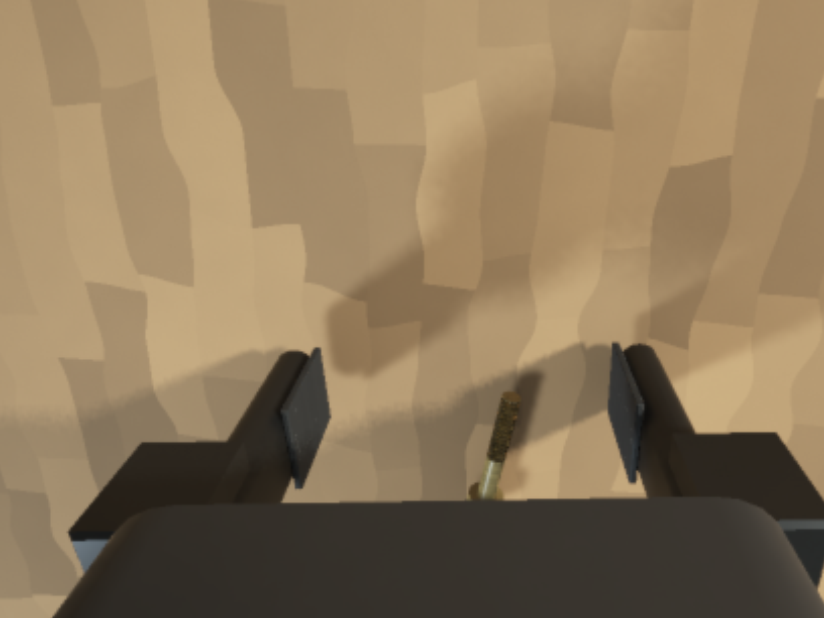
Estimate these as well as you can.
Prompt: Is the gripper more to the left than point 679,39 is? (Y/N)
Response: Y

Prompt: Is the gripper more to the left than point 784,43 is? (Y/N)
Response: Y

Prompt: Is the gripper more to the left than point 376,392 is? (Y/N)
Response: N

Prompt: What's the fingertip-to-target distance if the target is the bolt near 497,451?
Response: 0.026 metres

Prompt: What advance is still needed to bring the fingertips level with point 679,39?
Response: 0.007 metres

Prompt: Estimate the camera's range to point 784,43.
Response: 0.140 metres

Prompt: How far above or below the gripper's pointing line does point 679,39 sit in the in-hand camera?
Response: Up 0.088 metres

